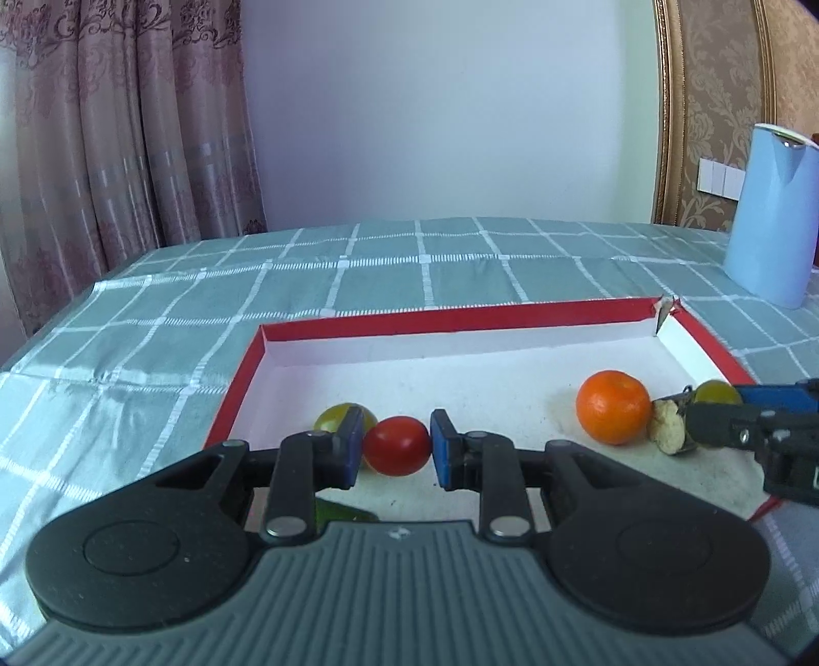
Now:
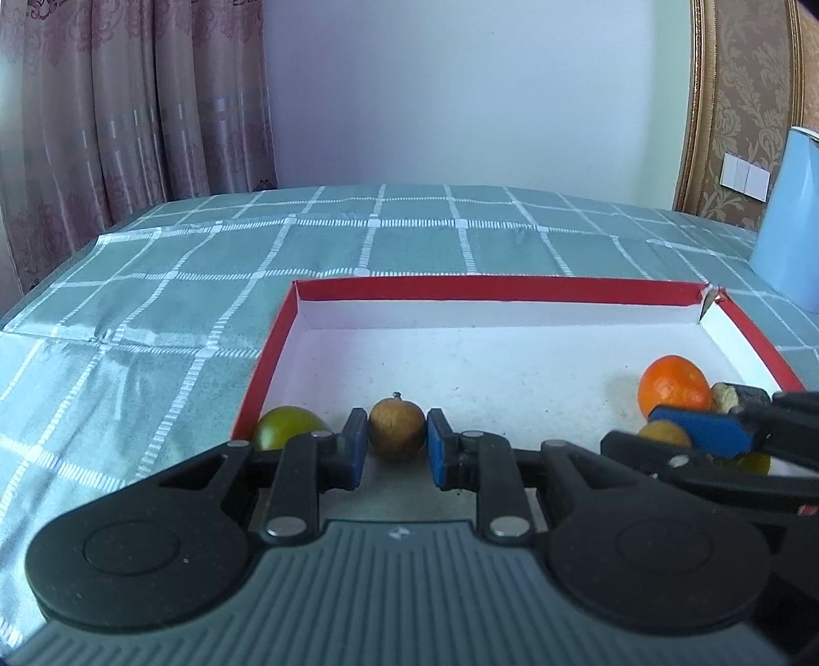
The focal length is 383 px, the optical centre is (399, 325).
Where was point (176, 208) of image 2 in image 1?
[166, 255]
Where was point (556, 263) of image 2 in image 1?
[514, 289]
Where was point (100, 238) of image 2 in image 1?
[96, 286]
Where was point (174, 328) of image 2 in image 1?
[163, 369]
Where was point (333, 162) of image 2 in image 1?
[318, 200]
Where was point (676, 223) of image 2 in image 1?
[648, 236]
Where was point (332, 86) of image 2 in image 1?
[313, 126]
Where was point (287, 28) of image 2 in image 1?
[267, 71]
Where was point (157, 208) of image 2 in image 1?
[148, 255]
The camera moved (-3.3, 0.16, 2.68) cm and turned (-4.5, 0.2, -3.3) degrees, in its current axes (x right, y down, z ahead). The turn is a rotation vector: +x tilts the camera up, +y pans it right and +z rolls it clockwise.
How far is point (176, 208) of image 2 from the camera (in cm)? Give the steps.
Same point in image 1: (166, 255)
Lens distortion: too large to triangulate
Estimated depth ≈ 49.8 cm
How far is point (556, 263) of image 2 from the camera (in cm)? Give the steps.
Same point in image 1: (514, 289)
Lens distortion: too large to triangulate
Estimated depth ≈ 33.0 cm
